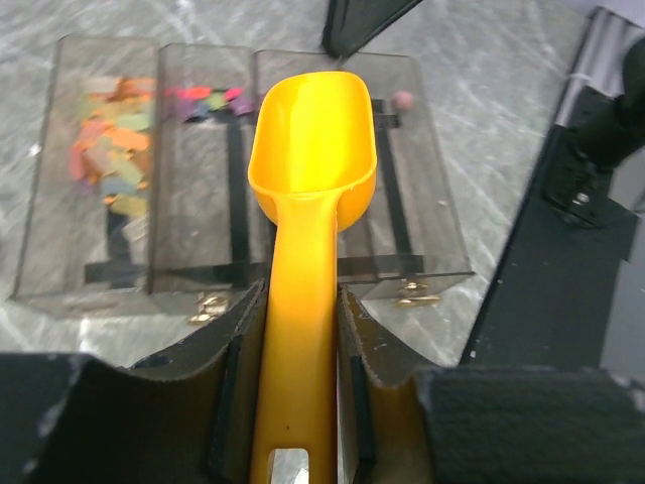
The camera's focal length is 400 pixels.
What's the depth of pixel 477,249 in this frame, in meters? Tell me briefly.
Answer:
The camera sees pixel 477,249 at a depth of 0.389 m.
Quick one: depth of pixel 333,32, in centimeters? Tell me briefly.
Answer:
Along the camera's viewing axis, pixel 333,32 is 23.0 cm out.
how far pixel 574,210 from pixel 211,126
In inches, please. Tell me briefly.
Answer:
A string stretched from pixel 574,210 to pixel 211,126 would measure 15.4 in.
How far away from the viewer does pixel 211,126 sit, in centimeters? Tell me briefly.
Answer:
From the viewpoint of this photo, pixel 211,126 is 38.4 cm away.
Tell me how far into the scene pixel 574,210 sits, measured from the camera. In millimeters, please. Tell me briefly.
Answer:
Along the camera's viewing axis, pixel 574,210 is 421 mm out.
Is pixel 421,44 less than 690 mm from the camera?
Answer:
Yes.
